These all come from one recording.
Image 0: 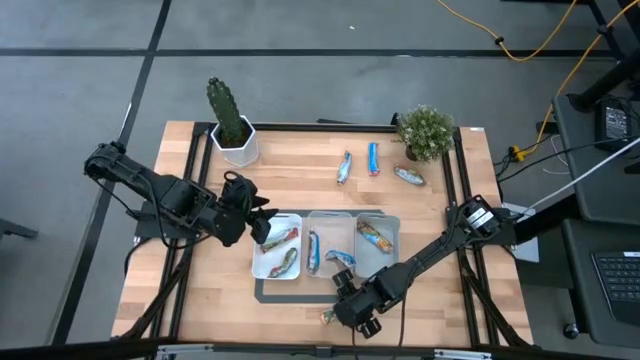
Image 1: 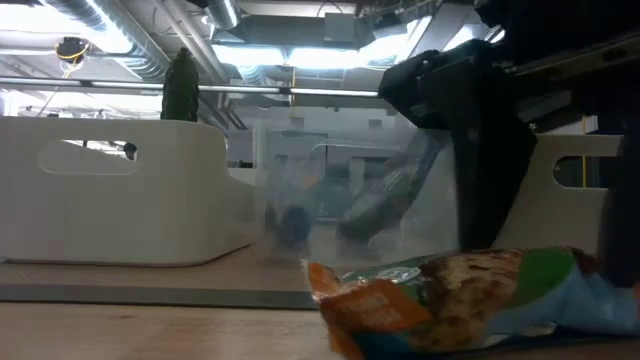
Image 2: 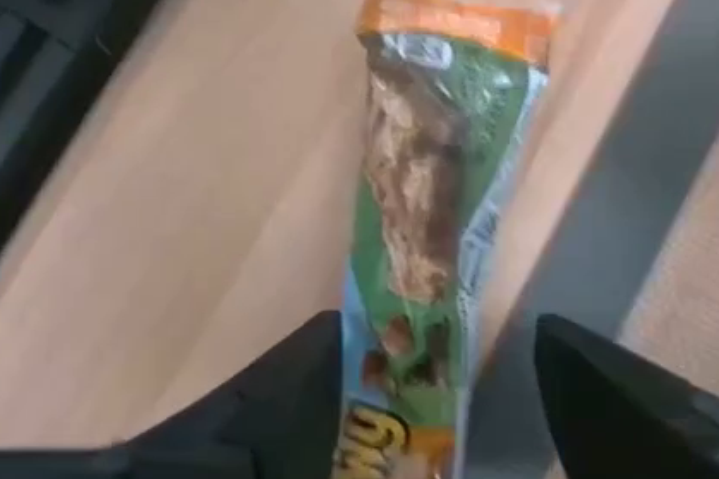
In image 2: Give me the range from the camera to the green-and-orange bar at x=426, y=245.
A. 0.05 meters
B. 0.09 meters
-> B. 0.09 meters
